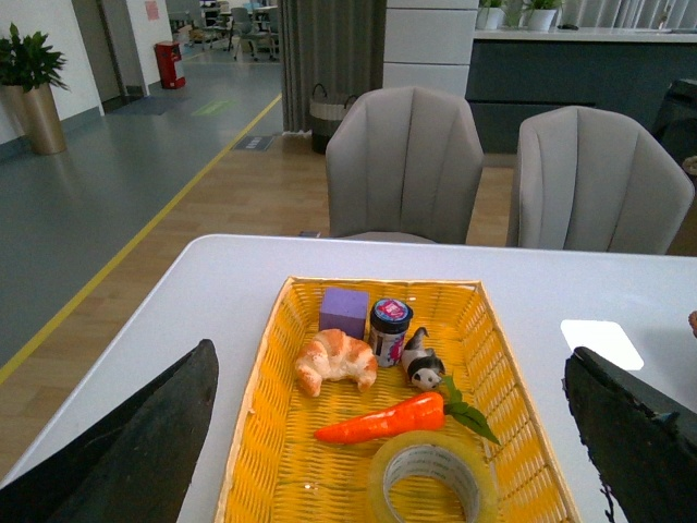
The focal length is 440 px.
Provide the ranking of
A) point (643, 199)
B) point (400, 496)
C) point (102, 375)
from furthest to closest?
point (643, 199) > point (102, 375) > point (400, 496)

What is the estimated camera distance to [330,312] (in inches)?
21.13

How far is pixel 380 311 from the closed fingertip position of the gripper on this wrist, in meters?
0.410

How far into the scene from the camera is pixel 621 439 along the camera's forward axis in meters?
0.081

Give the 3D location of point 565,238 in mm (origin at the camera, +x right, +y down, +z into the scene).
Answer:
(569, -76, 1128)

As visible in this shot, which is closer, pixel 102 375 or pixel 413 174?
pixel 102 375

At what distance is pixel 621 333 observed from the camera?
628 millimetres

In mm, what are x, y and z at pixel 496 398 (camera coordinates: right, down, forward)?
(164, 144, 478)

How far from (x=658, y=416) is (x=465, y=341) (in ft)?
1.704

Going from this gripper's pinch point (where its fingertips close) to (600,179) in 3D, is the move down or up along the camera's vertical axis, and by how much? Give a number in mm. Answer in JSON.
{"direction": "up", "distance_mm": 238}

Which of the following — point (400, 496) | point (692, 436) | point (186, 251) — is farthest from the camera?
point (186, 251)

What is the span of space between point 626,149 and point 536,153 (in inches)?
9.19

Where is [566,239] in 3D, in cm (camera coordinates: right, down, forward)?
(57.4, -7.4, 113.3)

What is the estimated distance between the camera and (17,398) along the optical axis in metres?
1.431

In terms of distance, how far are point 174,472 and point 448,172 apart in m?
1.137

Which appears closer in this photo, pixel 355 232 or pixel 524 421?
pixel 524 421

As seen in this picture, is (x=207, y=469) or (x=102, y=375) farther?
(x=102, y=375)

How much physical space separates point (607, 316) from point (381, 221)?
731 millimetres

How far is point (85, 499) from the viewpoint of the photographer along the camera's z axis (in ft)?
0.192

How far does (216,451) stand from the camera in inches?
17.90

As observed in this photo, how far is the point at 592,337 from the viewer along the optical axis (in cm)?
61.8

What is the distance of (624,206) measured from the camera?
108.7 cm

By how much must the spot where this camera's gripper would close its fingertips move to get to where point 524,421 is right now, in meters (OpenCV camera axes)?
(0.166, 0.131, 0.326)

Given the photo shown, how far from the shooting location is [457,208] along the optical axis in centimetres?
117.4

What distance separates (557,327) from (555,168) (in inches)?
22.06

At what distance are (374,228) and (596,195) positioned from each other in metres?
0.596

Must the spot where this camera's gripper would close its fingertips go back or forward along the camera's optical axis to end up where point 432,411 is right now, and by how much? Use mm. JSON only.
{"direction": "forward", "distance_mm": 346}
